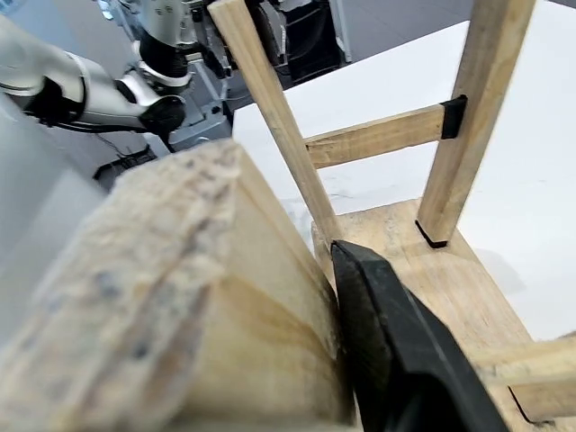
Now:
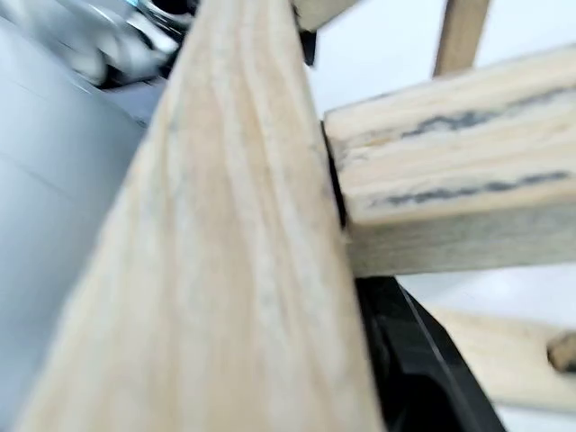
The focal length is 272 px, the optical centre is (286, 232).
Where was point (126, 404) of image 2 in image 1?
out of view
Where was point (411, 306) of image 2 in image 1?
on the gripper
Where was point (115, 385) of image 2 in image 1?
out of view
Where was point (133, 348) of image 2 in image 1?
out of view
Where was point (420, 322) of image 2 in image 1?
on the gripper
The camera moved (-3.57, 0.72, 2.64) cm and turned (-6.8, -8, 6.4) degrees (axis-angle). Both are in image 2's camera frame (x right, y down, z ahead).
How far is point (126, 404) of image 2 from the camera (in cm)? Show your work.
Same point in image 1: out of view, so can't triangulate
Depth ≈ 4.4 cm
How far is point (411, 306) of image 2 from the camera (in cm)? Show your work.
Same point in image 1: it moves with the camera, so can't triangulate
Depth ≈ 6.3 cm
